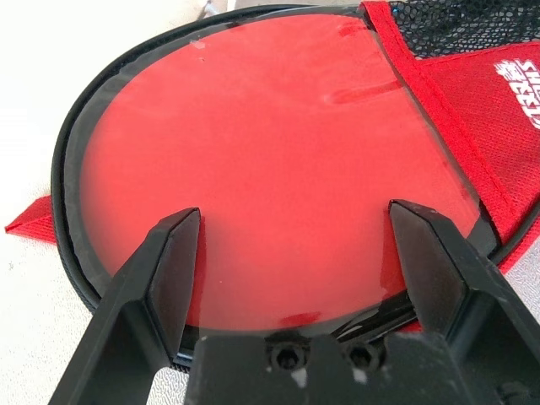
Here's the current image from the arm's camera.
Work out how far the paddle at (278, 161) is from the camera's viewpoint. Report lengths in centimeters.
That's 14.3 centimeters.
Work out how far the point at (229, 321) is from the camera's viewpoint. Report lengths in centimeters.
That's 11.5 centimeters.
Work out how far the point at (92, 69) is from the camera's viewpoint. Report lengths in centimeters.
That's 18.8 centimeters.
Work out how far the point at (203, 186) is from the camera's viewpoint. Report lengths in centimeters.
That's 14.1 centimeters.
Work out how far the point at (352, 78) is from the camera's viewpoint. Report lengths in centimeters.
That's 16.0 centimeters.
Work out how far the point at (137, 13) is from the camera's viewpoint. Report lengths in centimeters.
That's 20.9 centimeters.
